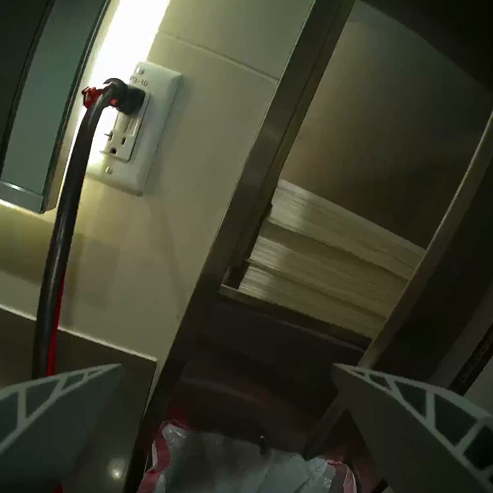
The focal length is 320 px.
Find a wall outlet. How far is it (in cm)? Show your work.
Pixel: (130, 150)
Opposite edges: (112, 186), (157, 65)
Span in the image = √((157 - 112)² + (186 - 65)²) = 129 px
Actual span ≈ 12.0 cm
Depth = focal length × actual span / span in the image = 320 × 12.0 / 129 = 29.8 cm
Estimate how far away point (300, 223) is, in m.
0.341
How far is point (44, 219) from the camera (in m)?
0.317
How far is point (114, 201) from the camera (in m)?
0.316
